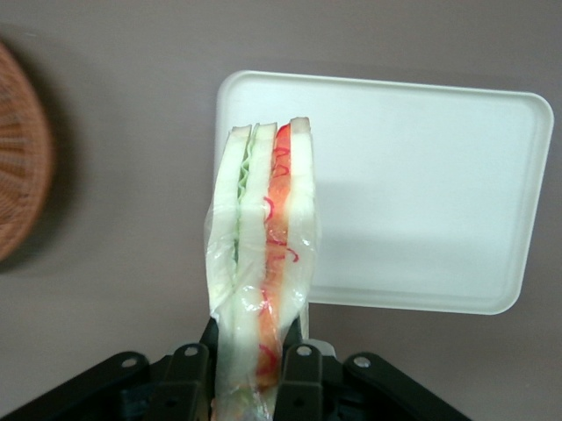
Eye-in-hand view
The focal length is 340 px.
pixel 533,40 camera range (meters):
0.377
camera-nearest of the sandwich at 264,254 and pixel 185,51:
sandwich at 264,254
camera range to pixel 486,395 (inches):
17.7
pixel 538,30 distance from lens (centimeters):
37.6
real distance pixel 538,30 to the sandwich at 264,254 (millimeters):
433
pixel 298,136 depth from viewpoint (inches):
6.9
